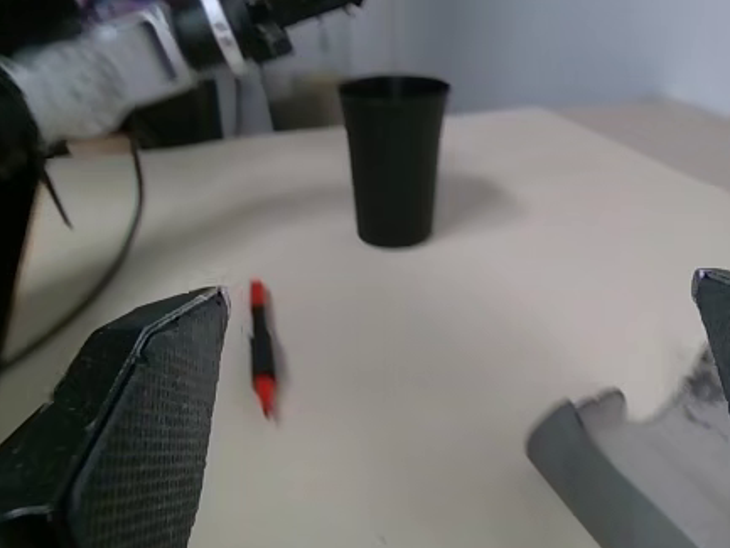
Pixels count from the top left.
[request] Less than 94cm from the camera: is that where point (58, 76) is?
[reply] yes
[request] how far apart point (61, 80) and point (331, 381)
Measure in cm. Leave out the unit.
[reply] 23.9
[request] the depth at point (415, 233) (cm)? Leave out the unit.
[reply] 50.3
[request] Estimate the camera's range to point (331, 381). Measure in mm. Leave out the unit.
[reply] 366
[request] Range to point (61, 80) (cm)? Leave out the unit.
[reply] 39.9
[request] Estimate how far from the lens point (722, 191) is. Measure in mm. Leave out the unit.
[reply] 602
